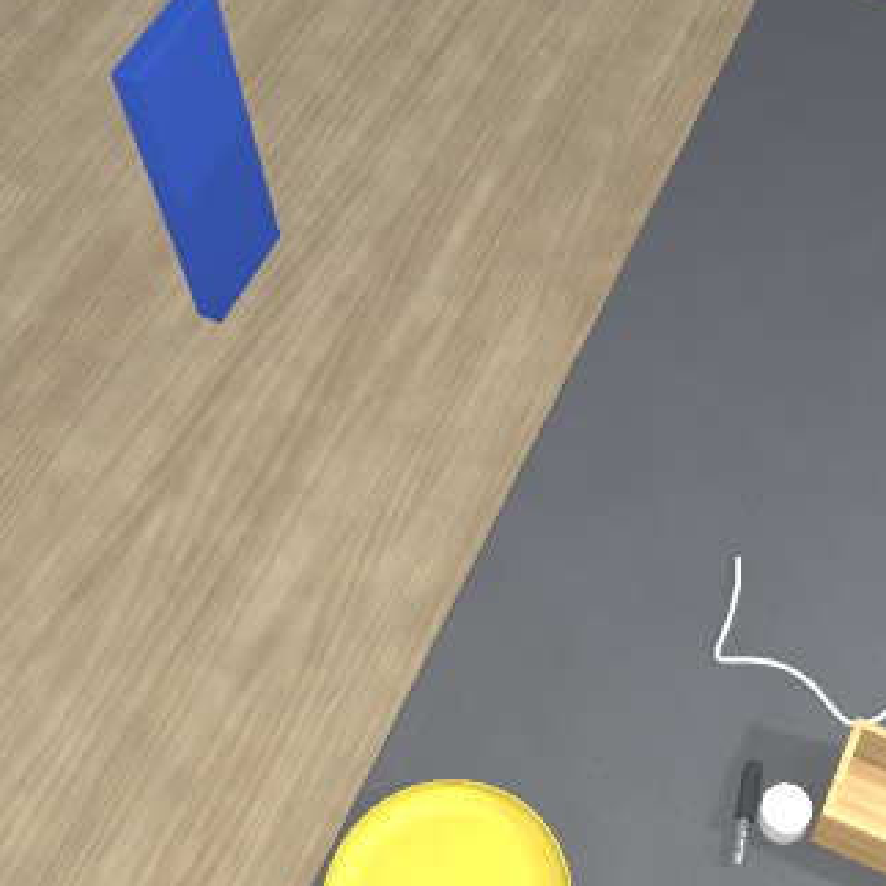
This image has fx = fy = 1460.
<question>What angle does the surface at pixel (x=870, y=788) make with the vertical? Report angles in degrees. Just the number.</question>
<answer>90</answer>
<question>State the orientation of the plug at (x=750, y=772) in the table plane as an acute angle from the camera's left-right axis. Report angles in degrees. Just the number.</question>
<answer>74</answer>
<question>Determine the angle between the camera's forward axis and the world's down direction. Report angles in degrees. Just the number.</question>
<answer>31</answer>
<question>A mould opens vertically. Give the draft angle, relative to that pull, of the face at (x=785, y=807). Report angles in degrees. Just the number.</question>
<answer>90</answer>
